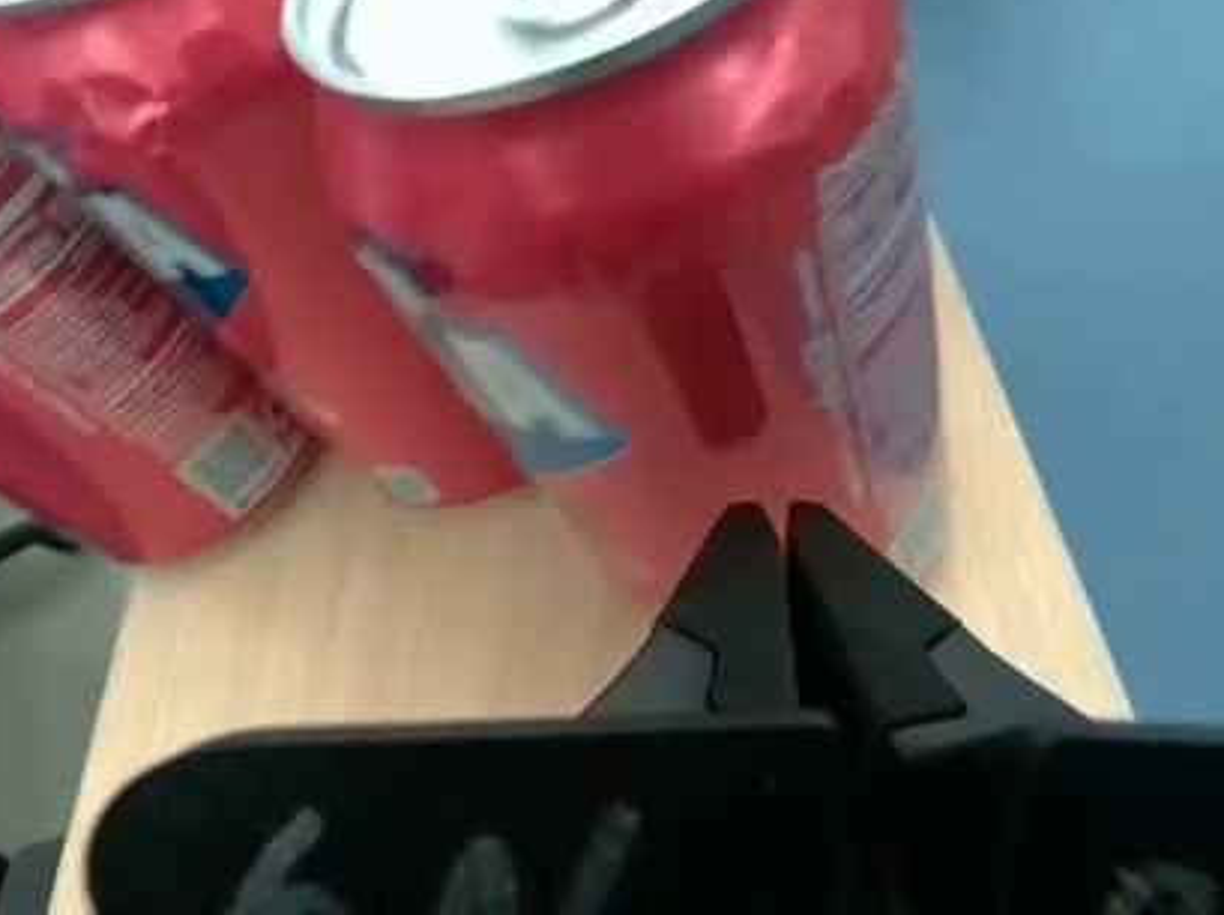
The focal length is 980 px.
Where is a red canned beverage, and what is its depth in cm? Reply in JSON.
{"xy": [614, 118], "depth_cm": 8.2}
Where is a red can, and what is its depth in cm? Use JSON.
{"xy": [124, 31], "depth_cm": 11.6}
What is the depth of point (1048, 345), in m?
0.366
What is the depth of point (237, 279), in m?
0.143
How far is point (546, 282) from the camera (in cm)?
8.8
